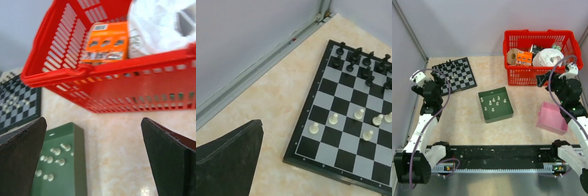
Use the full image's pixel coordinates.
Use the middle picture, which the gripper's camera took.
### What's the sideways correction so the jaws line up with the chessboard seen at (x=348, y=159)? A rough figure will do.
4 centimeters to the right.

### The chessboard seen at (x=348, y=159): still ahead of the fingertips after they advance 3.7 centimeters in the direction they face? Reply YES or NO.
YES

